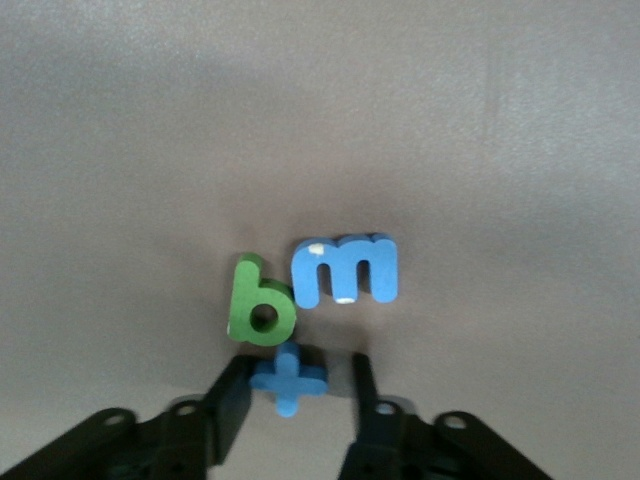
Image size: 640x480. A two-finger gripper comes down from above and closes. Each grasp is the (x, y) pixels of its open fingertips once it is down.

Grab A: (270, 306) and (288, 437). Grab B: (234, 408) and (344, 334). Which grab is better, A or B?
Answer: B

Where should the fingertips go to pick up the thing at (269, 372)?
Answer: [[245, 404], [335, 343]]

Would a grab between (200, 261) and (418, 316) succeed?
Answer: Yes

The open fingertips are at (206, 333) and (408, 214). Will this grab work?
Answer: Yes

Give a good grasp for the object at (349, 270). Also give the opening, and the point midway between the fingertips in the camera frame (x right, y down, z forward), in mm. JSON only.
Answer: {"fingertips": [[207, 313], [415, 256]], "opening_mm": 79, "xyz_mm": [-5, 15, 140]}

